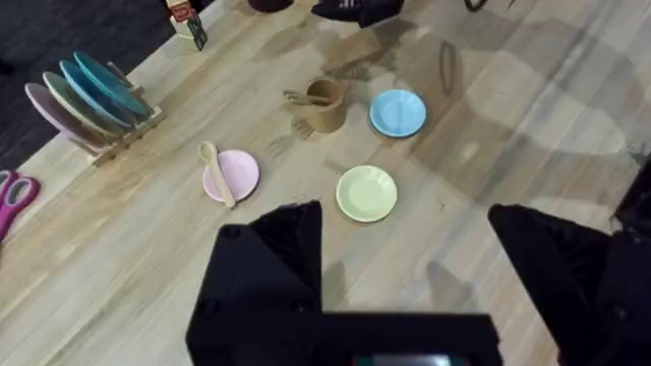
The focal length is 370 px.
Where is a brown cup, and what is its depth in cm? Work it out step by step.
Pixel: (327, 116)
Endpoints: (326, 77), (326, 132)
Apparent size = 132 - 77 = 55 px
Real size ≈ 7.5 cm
Depth = focal length * real size / apparent size = 370 * 7.5 / 55 = 50.5 cm
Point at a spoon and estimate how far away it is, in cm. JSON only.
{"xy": [206, 148], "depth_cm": 54.7}
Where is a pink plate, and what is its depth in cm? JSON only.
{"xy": [238, 164], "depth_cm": 52.7}
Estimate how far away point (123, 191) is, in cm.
53.2
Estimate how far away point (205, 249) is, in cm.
49.0
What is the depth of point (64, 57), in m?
1.80
